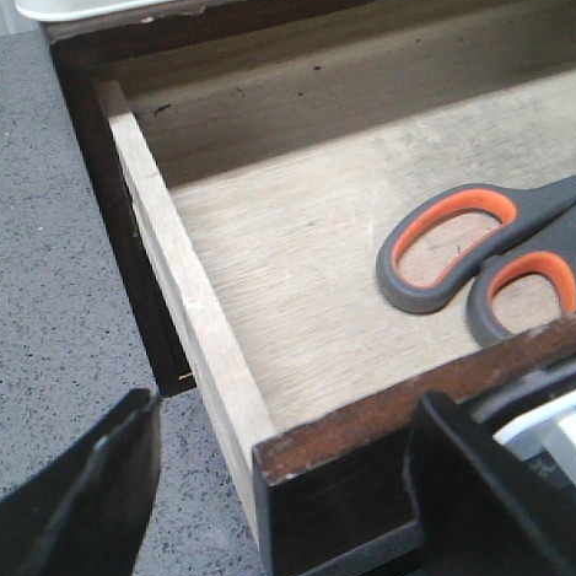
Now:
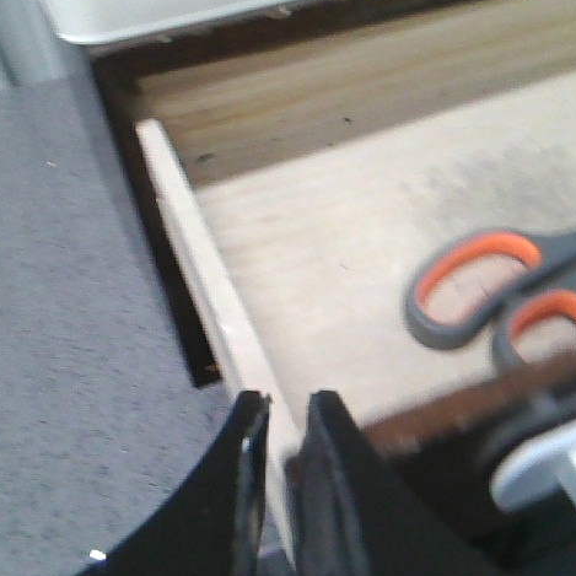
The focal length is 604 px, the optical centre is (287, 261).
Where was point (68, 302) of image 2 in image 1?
[22, 300]
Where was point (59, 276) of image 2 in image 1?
[13, 269]
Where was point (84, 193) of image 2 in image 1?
[43, 171]
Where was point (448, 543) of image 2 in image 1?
on the gripper
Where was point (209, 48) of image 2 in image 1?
[198, 30]
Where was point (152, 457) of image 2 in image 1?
hidden
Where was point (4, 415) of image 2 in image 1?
out of view
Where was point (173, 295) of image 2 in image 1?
[145, 311]
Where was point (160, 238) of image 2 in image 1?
[131, 250]
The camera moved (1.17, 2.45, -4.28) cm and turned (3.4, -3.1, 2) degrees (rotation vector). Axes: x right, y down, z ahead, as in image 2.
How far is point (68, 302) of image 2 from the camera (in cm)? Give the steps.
Same point in image 1: (22, 300)
Lens distortion: small
Corrected for the turn = (22, 300) rotated by (-3.4, 3.1, -2) degrees = (61, 343)
Parallax in y = 343 - 302 = 41 px
Pixels from centre = 343 - 261 = 82 px
Depth = (focal length * move down - pixels from centre * move ahead) / parallax = (604 * 2.45 - 82 * (-4.28)) / 41 = (1479.8 - (-350.96)) / 41 = 1830.76 / 41 = 44.7 cm
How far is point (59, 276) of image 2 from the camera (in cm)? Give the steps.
Same point in image 1: (13, 269)
Lens distortion: small
Corrected for the turn = (13, 269) rotated by (-3.4, 3.1, -2) degrees = (52, 313)
Parallax in y = 313 - 276 = 37 px
Pixels from centre = 313 - 261 = 52 px
Depth = (focal length * move down - pixels from centre * move ahead) / parallax = (604 * 2.45 - 52 * (-4.28)) / 37 = (1479.8 - (-222.56)) / 37 = 1702.36 / 37 = 46.0 cm
